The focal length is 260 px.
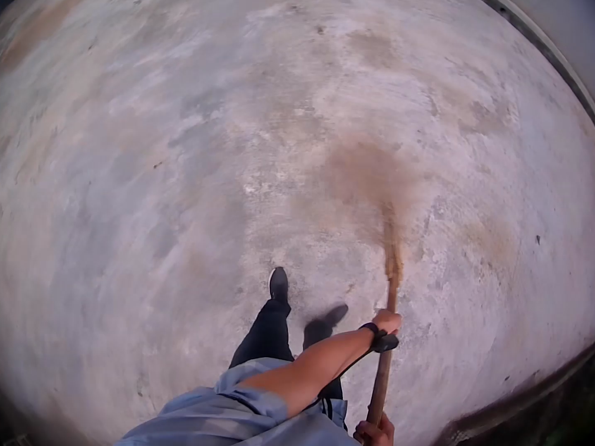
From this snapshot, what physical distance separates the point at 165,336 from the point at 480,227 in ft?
7.399

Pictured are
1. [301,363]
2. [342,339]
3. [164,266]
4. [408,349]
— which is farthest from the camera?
[408,349]

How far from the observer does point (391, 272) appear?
30.10 inches

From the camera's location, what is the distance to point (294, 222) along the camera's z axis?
1394 millimetres

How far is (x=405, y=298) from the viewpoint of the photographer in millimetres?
1468

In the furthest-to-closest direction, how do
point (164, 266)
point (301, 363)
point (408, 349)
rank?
point (408, 349) > point (164, 266) > point (301, 363)

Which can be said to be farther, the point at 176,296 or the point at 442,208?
the point at 442,208

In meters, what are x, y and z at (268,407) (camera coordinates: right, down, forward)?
(-0.025, 0.188, 0.208)

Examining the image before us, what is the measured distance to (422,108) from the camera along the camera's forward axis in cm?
147.7

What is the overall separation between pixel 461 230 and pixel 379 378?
1428mm

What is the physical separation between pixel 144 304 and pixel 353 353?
1.371m

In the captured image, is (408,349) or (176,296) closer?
(176,296)

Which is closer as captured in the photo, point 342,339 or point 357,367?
point 342,339

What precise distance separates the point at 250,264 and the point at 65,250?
139.5 cm

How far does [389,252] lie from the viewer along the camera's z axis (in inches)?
33.46

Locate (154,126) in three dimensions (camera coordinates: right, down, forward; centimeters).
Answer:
(-90.2, -61.1, 135.0)

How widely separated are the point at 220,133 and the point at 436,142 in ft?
4.632

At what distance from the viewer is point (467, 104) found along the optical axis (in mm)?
1512

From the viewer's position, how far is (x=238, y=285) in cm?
135.6

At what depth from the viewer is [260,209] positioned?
1.383 m

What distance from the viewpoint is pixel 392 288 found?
2.362 feet

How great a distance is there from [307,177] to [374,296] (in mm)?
812

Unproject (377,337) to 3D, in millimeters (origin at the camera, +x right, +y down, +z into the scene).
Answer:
(170, 238, 475)
